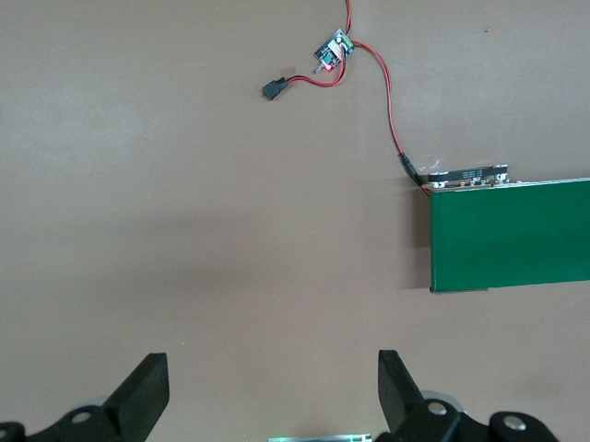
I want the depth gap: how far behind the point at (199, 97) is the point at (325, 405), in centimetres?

About 11.4 centimetres.

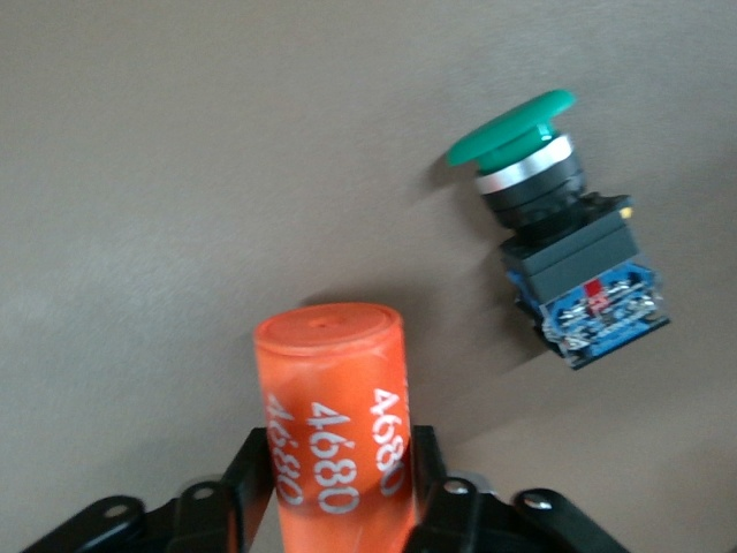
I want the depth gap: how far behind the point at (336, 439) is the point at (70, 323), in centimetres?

About 4.1 centimetres.

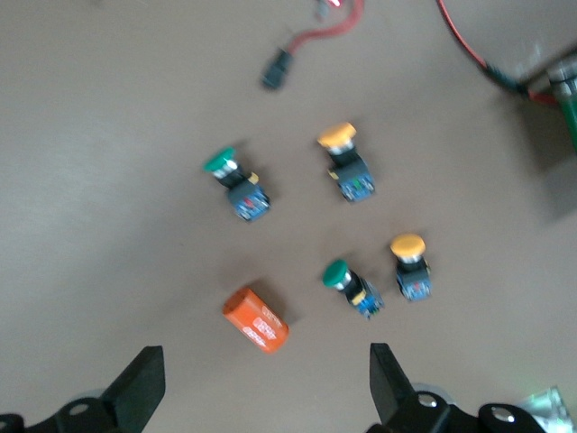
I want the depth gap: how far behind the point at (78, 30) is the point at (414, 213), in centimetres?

About 9.3 centimetres.

